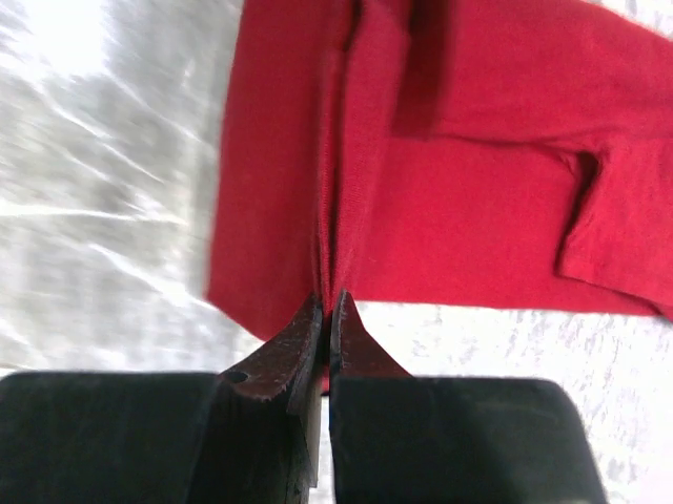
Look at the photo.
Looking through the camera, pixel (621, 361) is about 41.9 cm away.
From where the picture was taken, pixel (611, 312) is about 38.6 cm away.
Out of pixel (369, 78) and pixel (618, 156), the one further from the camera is pixel (618, 156).
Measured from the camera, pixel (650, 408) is 45.9 cm away.
